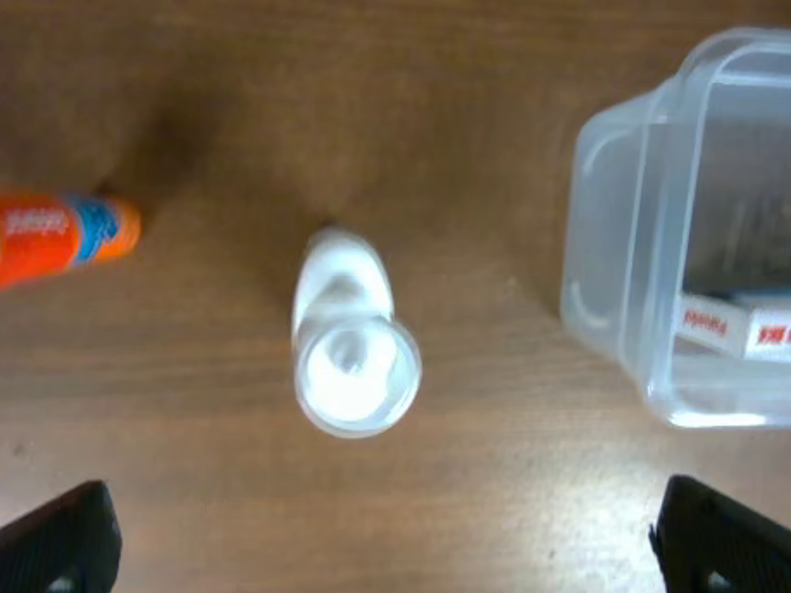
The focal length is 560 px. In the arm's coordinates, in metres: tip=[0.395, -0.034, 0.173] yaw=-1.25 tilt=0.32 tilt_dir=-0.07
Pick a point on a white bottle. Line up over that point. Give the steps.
White bottle: at (359, 359)
Where the gripper would land: (366, 423)
Offset right in the image ≈ -0.002 m
Offset up in the image ≈ 0.015 m
Image right, in the arm's axes = (cos(yaw), sin(yaw)) = (cos(-1.25), sin(-1.25)) = (0.315, -0.949)
Image up, in the arm's axes = (-sin(yaw), cos(yaw)) = (0.949, 0.315)
Move = offset right × image right + offset up × image up = -0.002 × (0.315, -0.949) + 0.015 × (0.949, 0.315) = (0.014, 0.007) m
New position = tip + move = (0.395, -0.034) + (0.014, 0.007) = (0.409, -0.027) m
Distance to move = √(0.014² + 0.007²) = 0.016 m
Lined up already (within 0.02 m)? 0.016 < 0.02, so yes
